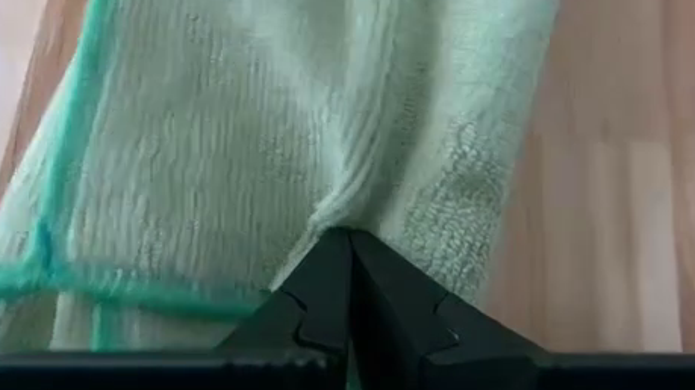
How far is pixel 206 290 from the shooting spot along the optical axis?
10.7 cm

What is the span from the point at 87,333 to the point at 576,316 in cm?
11.1

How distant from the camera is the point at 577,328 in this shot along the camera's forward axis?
117 mm

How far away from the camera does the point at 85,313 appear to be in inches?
4.20

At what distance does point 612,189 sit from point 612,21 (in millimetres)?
46

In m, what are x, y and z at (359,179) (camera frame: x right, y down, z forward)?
(0.002, -0.004, 0.106)

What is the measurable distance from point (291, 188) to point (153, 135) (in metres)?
0.04

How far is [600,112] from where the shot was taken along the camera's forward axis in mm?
127

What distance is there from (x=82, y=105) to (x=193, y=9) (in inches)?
1.42

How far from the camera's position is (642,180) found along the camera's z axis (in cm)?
12.4

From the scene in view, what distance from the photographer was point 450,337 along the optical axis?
6.3cm

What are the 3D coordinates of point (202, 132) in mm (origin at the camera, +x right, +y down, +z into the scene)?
(-34, -15, 113)

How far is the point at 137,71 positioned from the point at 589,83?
114 mm

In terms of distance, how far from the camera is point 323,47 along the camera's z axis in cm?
11.8

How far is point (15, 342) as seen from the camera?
0.350 ft

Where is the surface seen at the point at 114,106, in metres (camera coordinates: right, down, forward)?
(-0.056, -0.021, 0.112)

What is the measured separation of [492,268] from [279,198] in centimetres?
4.9

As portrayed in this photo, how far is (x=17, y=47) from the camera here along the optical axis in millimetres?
133
